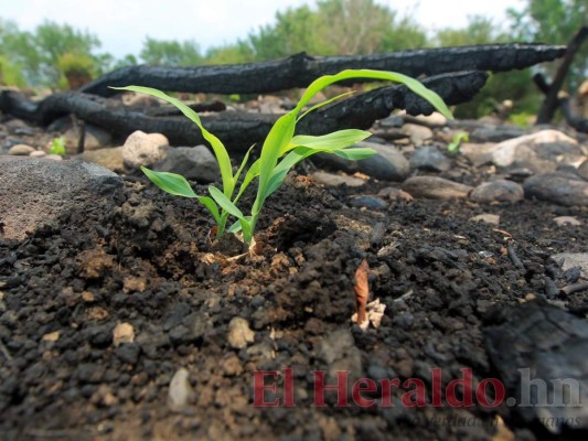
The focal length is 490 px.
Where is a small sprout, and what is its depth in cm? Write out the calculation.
Pixel: (275, 152)
Edge pixels: (169, 192), (427, 89)
Size in the image = √((427 - 169)² + (192 - 89)²) = 278 px
Real size ≈ 17.7 cm
Depth = focal length · real size / size in the image = 490 · 17.7 / 278 = 31.2 cm
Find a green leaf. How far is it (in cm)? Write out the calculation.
Pixel: (205, 133)
Edge pixels: (140, 86), (234, 189)
Size in the image = √((234 - 140)² + (189 - 86)²) = 139 px
Real size ≈ 9.2 cm
Depth = focal length · real size / size in the image = 490 · 9.2 / 139 = 32.4 cm
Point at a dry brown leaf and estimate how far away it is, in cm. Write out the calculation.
Pixel: (361, 291)
Edge pixels: (360, 325), (363, 259)
Size in the image = √((363 - 360)² + (325 - 259)²) = 66 px
Real size ≈ 3.8 cm
Depth = focal length · real size / size in the image = 490 · 3.8 / 66 = 28.2 cm
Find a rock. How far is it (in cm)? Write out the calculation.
Pixel: (536, 151)
Edge pixels: (492, 157), (577, 147)
Size in the image = √((577 - 492)² + (157 - 147)²) = 86 px
Real size ≈ 14.0 cm
Depth = focal length · real size / size in the image = 490 · 14.0 / 86 = 79.8 cm
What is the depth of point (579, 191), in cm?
58.1
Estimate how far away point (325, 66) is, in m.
0.70
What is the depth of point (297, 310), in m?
0.26
